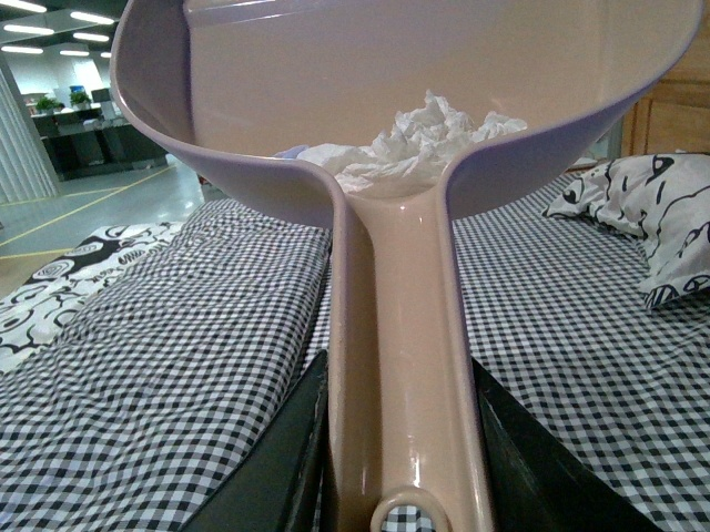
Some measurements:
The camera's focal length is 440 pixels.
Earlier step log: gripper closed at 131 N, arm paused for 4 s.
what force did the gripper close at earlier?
It closed at 131 N.
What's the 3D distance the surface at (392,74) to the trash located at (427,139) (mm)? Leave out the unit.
55
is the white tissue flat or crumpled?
The white tissue is crumpled up.
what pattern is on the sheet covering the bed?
It has a small black and white check pattern.
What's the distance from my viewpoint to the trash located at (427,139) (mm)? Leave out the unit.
169
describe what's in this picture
A gripper's dark jaws are at the handle of a beige dustpan with white tissue in it, above a bed with a patterned pillow, with an office-like space behind.
